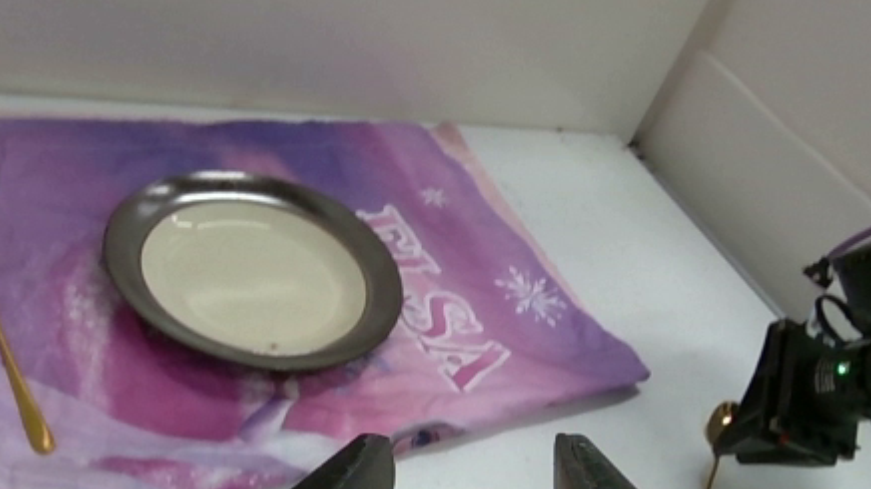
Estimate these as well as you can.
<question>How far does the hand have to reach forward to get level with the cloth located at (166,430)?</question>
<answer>Roughly 7.7 in.</answer>
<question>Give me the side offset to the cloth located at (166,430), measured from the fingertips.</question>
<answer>Left 8.0 in.</answer>
